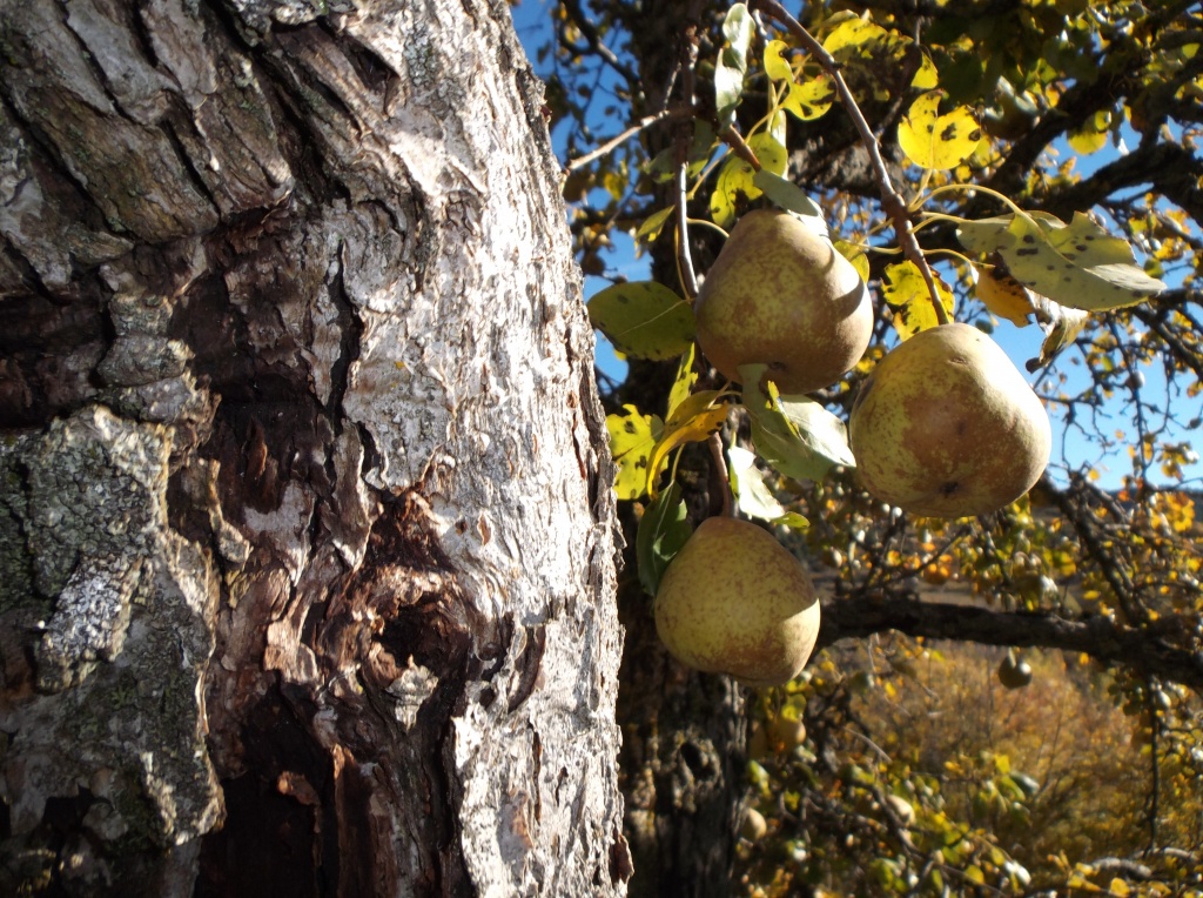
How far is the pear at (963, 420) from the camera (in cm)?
27.8
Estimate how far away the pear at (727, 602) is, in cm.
33.5
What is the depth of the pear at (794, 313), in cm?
29.9
